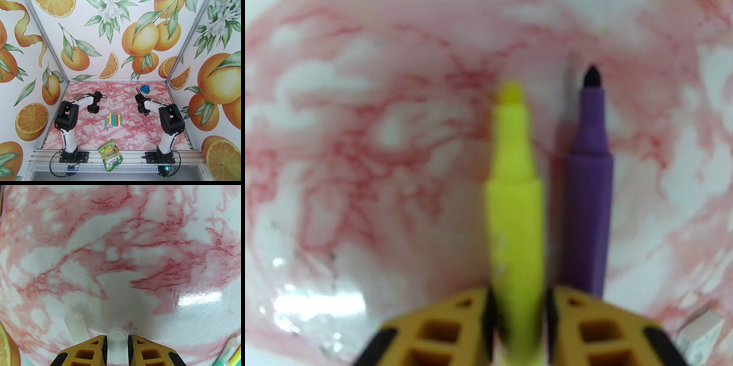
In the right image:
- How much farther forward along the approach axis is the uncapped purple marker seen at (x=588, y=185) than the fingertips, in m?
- ~0.014 meters
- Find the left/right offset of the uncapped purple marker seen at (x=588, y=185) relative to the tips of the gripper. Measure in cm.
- 1.6 centimeters to the right
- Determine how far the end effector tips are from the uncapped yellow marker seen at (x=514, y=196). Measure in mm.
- ~40 millimeters
